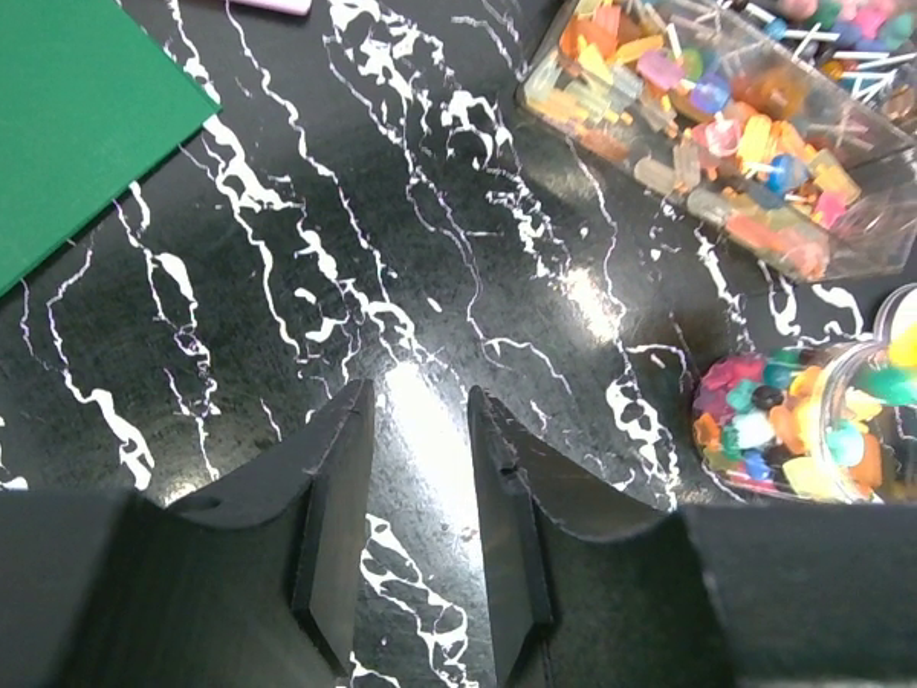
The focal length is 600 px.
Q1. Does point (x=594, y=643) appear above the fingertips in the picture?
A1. No.

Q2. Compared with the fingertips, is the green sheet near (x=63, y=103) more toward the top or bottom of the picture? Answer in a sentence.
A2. The green sheet near (x=63, y=103) is nearer the top of the picture than the fingertips.

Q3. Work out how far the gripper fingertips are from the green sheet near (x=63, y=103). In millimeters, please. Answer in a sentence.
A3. It measures 258 mm.

